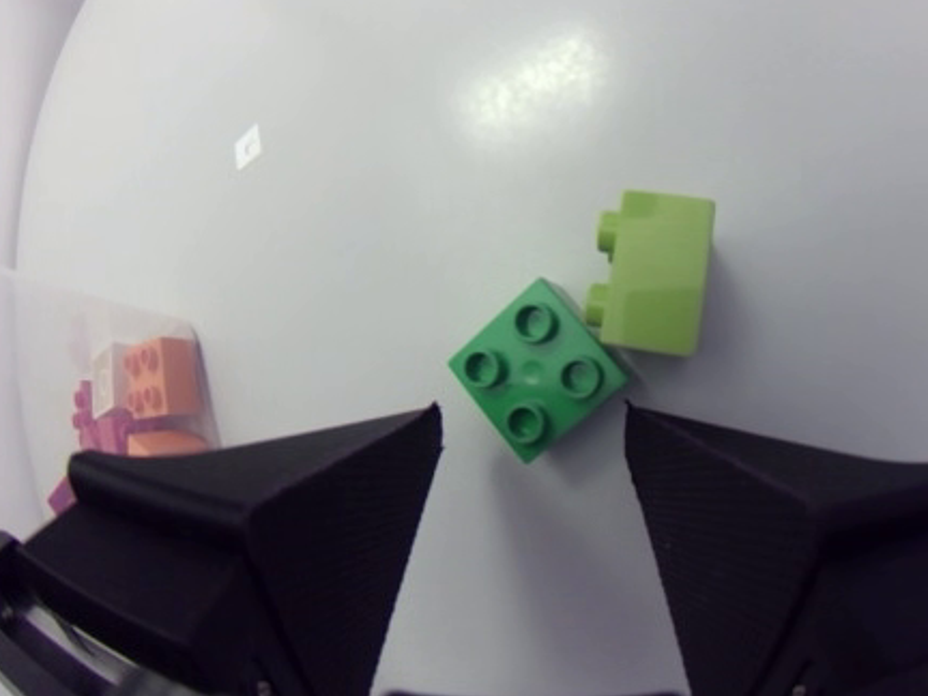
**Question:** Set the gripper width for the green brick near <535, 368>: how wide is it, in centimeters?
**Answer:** 2.9

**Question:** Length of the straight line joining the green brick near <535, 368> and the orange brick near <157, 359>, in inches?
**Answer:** 5.9

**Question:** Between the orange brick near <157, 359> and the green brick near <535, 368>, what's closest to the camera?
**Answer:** green brick

